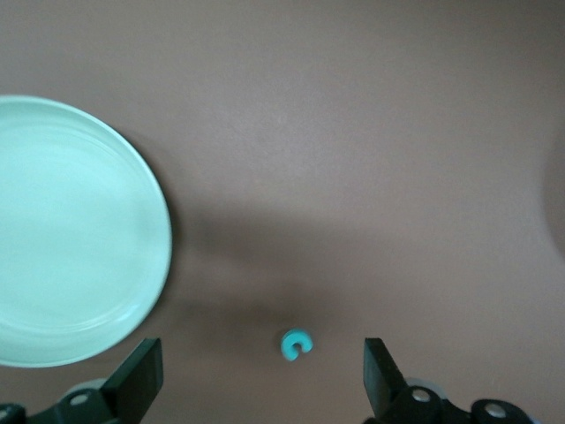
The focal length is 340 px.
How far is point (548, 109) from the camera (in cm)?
29.2
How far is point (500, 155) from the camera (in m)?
0.292
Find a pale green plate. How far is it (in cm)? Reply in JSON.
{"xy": [85, 224], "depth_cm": 26.8}
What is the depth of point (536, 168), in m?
0.295
